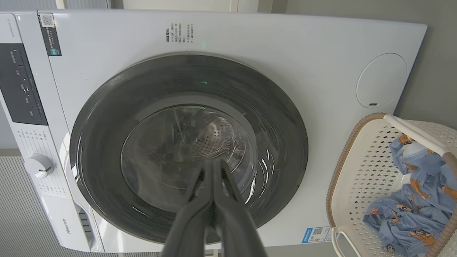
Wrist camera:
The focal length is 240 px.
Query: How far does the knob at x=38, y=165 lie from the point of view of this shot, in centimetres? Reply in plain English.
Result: The depth of the knob at x=38, y=165 is 45.9 cm.
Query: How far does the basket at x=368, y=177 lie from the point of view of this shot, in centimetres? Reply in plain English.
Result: The depth of the basket at x=368, y=177 is 49.0 cm.
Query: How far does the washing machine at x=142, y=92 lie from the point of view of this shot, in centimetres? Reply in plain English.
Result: The depth of the washing machine at x=142, y=92 is 37.1 cm.
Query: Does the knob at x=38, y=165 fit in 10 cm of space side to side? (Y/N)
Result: Y.
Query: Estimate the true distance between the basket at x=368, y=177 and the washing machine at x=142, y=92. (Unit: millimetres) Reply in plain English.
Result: The actual distance between the basket at x=368, y=177 and the washing machine at x=142, y=92 is close to 492 mm.
